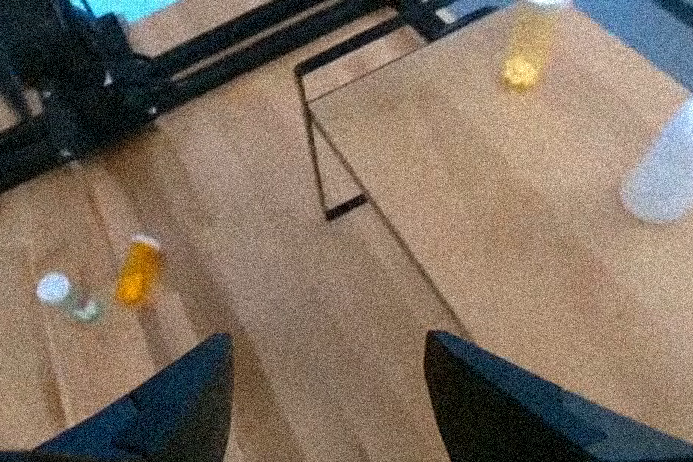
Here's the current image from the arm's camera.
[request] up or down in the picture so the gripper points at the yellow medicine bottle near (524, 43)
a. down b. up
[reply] b
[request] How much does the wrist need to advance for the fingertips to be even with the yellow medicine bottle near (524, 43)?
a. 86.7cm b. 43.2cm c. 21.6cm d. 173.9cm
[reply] c
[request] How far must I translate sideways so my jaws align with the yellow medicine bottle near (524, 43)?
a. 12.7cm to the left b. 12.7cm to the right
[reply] b
